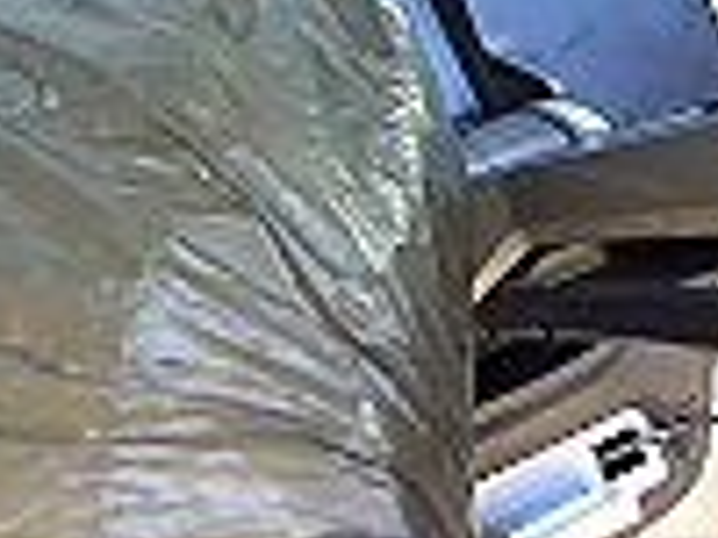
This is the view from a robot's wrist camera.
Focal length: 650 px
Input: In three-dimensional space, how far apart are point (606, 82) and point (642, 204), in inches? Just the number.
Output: 14.3
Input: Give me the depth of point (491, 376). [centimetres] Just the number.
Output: 47.5
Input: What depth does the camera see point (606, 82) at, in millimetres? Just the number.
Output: 541
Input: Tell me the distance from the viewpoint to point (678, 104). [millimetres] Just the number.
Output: 560
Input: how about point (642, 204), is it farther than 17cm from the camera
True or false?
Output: True
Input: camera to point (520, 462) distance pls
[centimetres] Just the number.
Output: 47.9
